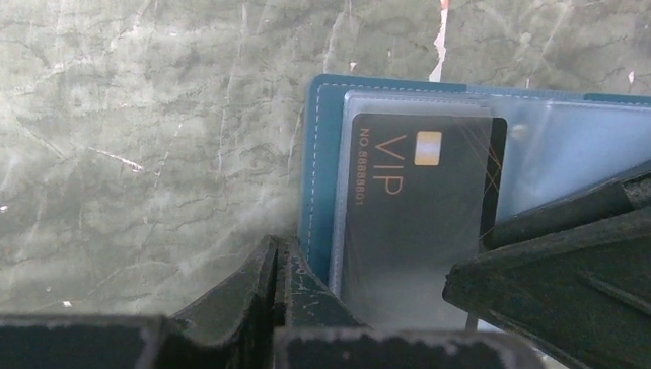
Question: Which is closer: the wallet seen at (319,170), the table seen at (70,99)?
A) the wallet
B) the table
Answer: B) the table

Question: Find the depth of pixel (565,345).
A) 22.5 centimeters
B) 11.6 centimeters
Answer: B) 11.6 centimeters

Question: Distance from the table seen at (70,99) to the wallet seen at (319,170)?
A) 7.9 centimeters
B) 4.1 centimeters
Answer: A) 7.9 centimeters

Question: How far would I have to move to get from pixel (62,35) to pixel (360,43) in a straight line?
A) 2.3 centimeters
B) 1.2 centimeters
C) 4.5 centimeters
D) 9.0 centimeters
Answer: D) 9.0 centimeters

